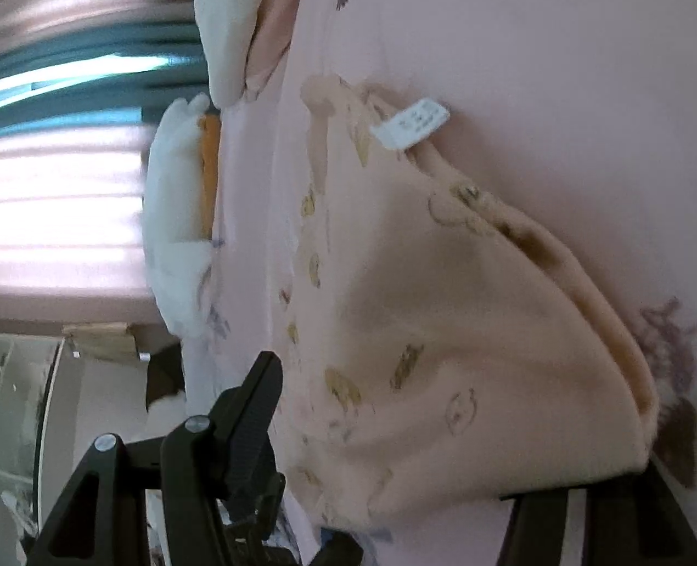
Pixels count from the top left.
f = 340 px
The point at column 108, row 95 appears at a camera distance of 31.9 inches.
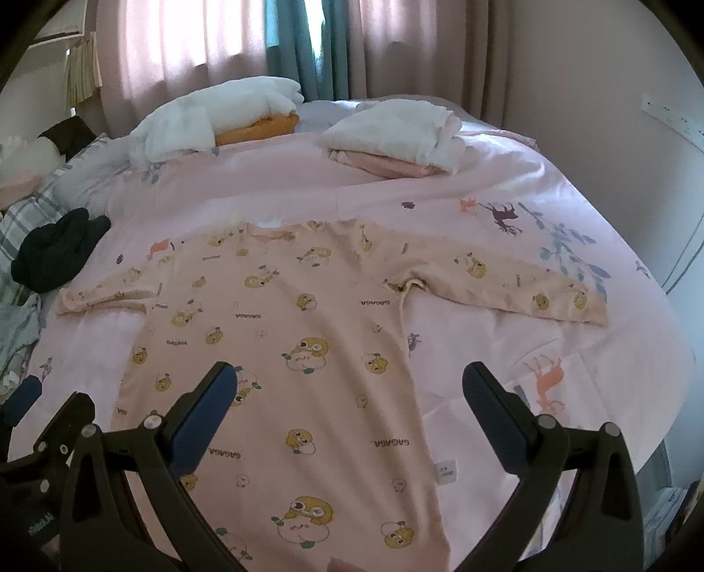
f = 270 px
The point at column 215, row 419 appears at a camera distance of 3.1 inches.
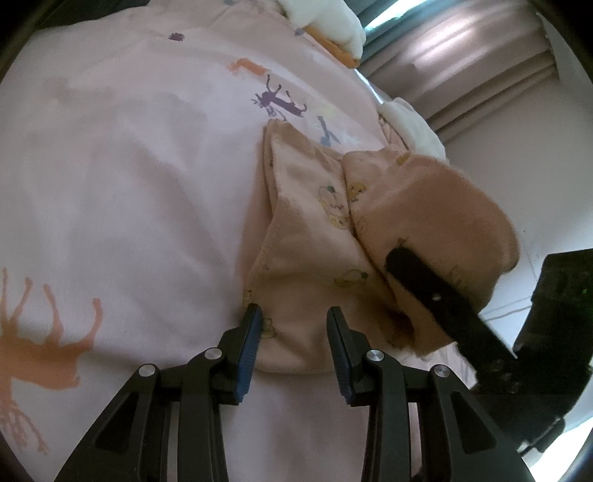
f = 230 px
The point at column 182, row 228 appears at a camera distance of 4.0 inches.
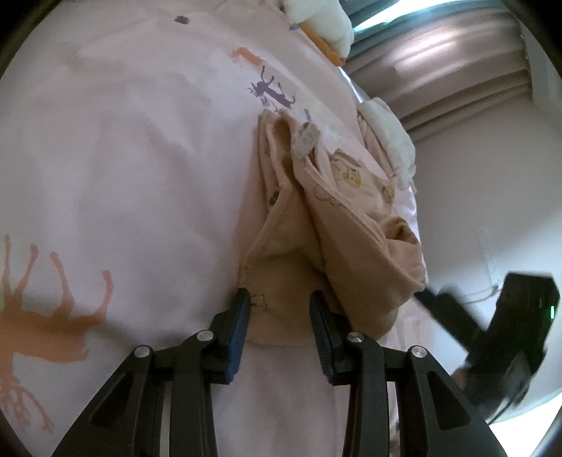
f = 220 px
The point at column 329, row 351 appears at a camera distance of 2.9 inches.
